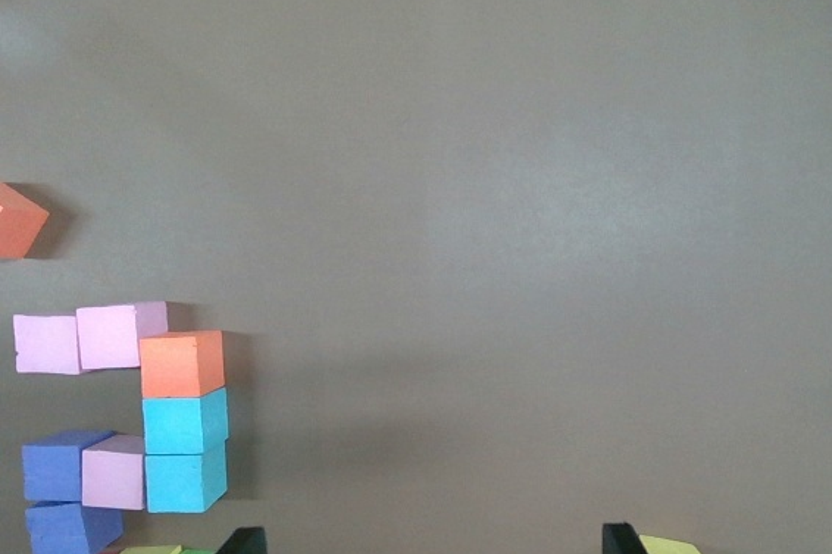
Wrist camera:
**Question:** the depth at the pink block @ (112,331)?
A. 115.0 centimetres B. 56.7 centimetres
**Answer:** B. 56.7 centimetres

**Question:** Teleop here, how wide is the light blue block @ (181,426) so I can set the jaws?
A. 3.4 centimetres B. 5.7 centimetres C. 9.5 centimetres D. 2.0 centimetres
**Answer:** B. 5.7 centimetres

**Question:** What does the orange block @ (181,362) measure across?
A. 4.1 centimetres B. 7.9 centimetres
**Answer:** B. 7.9 centimetres

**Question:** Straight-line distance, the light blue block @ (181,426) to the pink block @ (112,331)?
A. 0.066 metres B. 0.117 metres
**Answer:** B. 0.117 metres

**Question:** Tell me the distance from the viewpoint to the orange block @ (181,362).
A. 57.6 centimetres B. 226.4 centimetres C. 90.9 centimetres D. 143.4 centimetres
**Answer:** A. 57.6 centimetres

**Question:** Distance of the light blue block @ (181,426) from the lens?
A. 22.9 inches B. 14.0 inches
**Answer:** A. 22.9 inches

